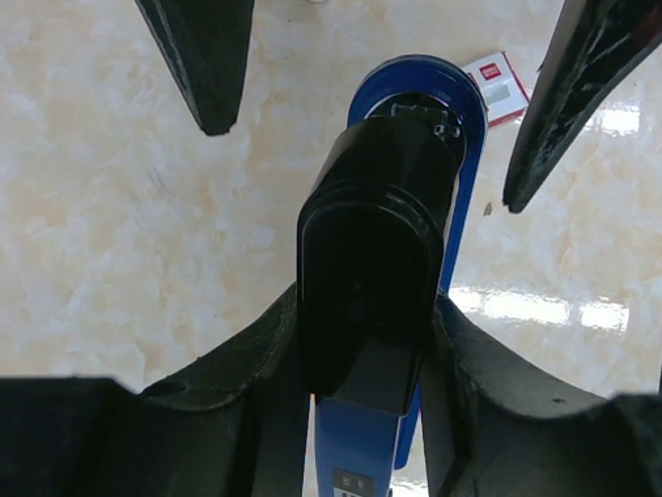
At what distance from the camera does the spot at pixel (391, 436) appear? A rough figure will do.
Around 5 inches.

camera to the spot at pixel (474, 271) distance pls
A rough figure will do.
Around 12 inches.

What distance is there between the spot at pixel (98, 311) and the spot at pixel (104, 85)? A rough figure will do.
Around 6 inches.

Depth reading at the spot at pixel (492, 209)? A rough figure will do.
Around 12 inches.

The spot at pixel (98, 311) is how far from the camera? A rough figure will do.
Around 13 inches.

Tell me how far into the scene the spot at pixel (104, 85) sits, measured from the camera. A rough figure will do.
Around 13 inches.

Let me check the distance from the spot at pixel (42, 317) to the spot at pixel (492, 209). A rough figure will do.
Around 11 inches.

